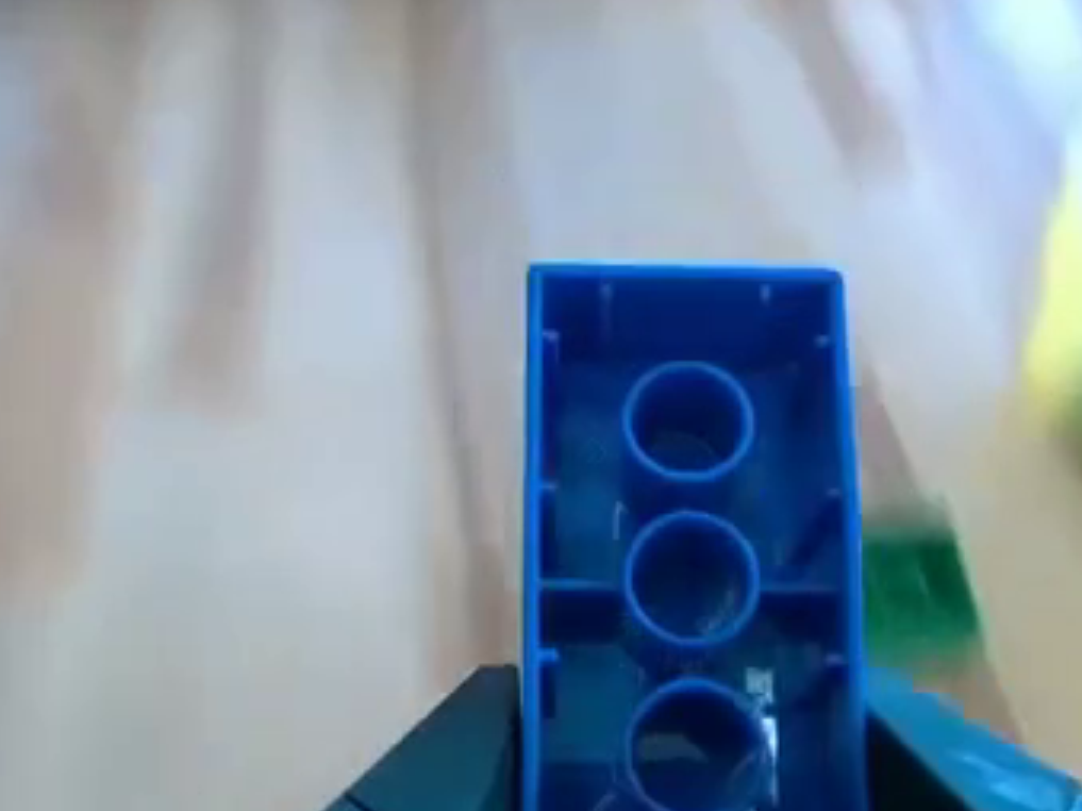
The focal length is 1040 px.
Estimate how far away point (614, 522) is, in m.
0.104
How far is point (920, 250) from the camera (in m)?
0.332
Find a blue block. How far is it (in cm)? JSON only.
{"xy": [694, 780], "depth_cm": 9.5}
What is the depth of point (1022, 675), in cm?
24.5
